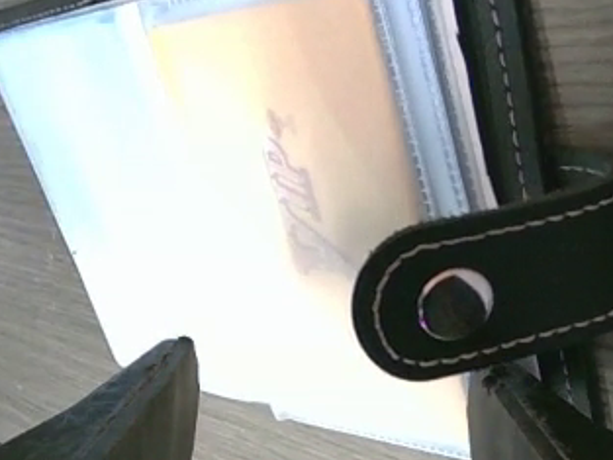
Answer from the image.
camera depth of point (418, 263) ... 9.9 centimetres.
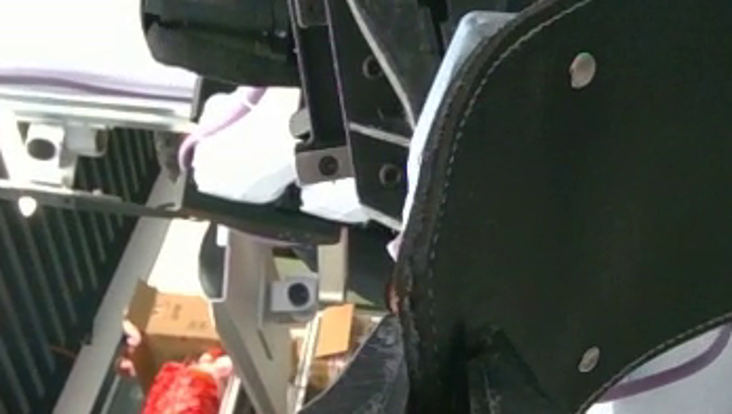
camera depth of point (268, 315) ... 98.8 centimetres.
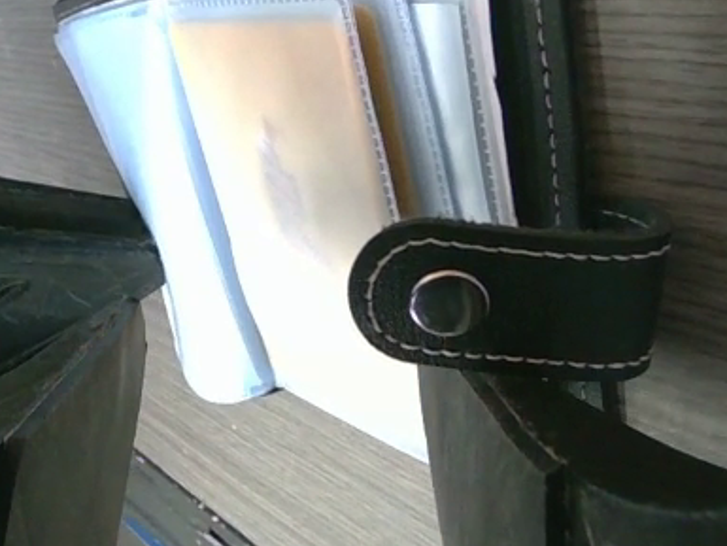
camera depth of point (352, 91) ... 12.9 centimetres.
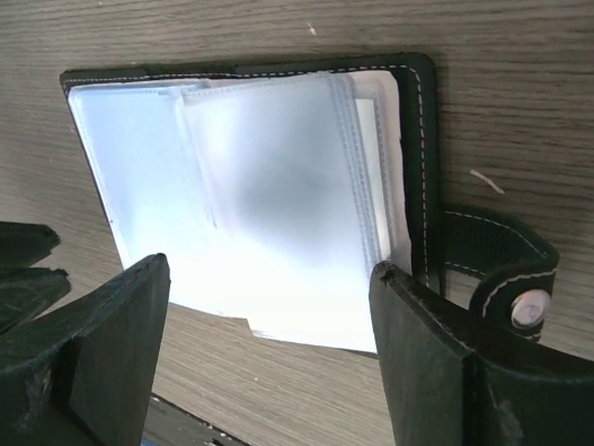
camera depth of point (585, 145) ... 11.1 centimetres.
